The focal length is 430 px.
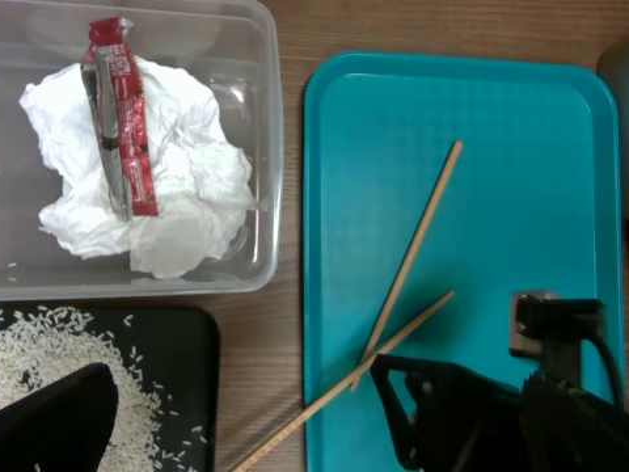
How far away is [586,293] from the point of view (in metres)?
0.408

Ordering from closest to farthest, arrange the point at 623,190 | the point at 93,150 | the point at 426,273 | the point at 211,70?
the point at 93,150 → the point at 211,70 → the point at 426,273 → the point at 623,190

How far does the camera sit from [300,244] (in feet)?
1.221

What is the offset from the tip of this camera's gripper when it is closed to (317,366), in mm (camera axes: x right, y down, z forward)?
(2, 78, 271)

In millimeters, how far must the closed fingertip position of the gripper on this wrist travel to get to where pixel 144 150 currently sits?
256

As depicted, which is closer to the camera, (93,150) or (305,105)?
(93,150)

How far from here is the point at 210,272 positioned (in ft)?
1.144

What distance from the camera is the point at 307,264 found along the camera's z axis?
362mm

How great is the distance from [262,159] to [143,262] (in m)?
0.127

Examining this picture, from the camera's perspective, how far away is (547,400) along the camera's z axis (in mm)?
85

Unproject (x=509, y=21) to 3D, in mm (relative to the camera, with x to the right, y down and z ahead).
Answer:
(190, -209, 410)

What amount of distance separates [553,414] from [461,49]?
39.4 cm

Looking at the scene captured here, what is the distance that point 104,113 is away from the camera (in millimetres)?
267

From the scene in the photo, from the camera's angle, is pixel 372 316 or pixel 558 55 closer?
pixel 372 316

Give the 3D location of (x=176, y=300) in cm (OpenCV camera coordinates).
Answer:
(-11.5, 5.4, 35.7)

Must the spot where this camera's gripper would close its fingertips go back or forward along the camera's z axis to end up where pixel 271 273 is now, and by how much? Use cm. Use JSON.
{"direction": "forward", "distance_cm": 26.2}

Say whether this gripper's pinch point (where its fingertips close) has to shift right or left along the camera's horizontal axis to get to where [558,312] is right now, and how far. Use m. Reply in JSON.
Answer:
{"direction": "right", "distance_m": 0.135}

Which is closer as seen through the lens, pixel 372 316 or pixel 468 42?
pixel 372 316

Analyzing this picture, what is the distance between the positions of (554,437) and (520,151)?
14.82 inches

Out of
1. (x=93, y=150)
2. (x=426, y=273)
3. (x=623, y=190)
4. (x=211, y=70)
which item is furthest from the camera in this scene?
(x=623, y=190)

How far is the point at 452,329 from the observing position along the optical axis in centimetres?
38.7

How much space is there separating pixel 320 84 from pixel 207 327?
0.752 feet

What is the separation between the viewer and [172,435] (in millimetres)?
347

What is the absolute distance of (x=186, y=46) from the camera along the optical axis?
324 mm

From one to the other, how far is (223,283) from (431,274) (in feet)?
0.607

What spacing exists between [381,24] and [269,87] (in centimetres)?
17.6

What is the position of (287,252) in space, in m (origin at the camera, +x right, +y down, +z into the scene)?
(-0.023, 0.014, 0.371)
